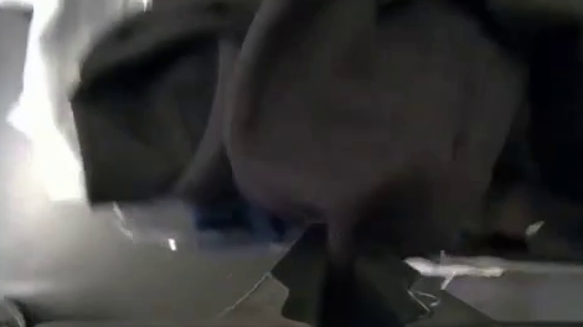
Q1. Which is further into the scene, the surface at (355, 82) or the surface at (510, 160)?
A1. The surface at (510, 160).

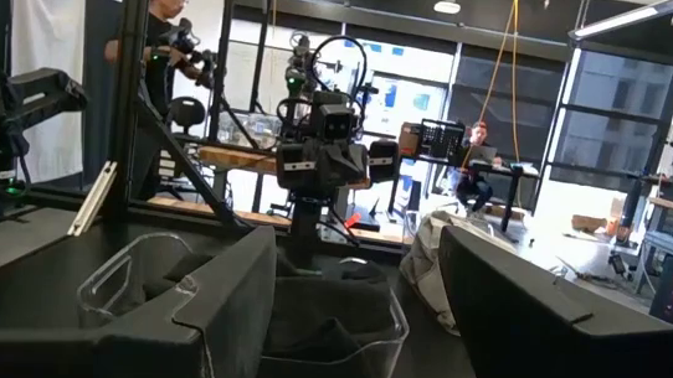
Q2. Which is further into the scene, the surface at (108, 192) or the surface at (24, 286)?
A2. The surface at (108, 192).

